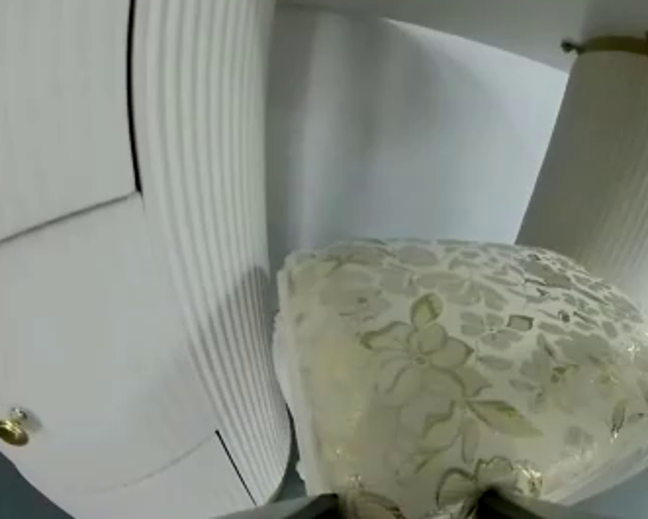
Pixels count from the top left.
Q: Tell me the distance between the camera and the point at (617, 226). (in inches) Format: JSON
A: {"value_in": 11.3}
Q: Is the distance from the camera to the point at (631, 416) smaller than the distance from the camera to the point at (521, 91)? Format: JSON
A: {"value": true}
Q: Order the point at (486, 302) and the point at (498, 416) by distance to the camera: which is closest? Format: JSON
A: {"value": "point at (498, 416)"}
